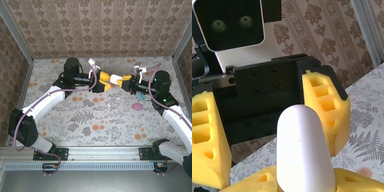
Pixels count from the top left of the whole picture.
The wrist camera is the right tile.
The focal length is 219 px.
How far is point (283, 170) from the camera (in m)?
0.076
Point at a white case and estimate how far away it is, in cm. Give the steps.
Pixel: (301, 153)
Edge pixels: (276, 168), (332, 168)
Apparent span = 332 - 276 = 56 px
Physical span: about 2.0 cm
Depth = focal length * physical span / apparent span = 219 * 2.0 / 56 = 7.8 cm
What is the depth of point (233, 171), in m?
0.737
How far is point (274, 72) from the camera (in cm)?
18.1
